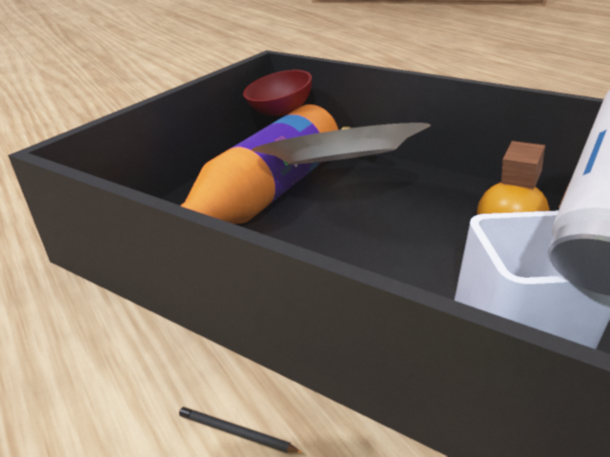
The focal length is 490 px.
From the viewpoint of this photo, the bowl at <279, 89> is 67.5 cm away.
Between the plate at <341, 143> and the pen at <238, 430>, the lens is nearest to the pen.
The spot at pixel <388, 186> and the spot at pixel <503, 341> sit about 37.9 cm from each other.
The spot at pixel <244, 437> is at a depth of 33.0 cm.
Between the bottle at <254, 173> and the spot at pixel <89, 28>, the one more in the foreground is the bottle at <254, 173>.
The spot at pixel <388, 186> has a depth from the camera of 61.3 cm.
From the lens, the spot at pixel <569, 403> is about 24.8 cm away.
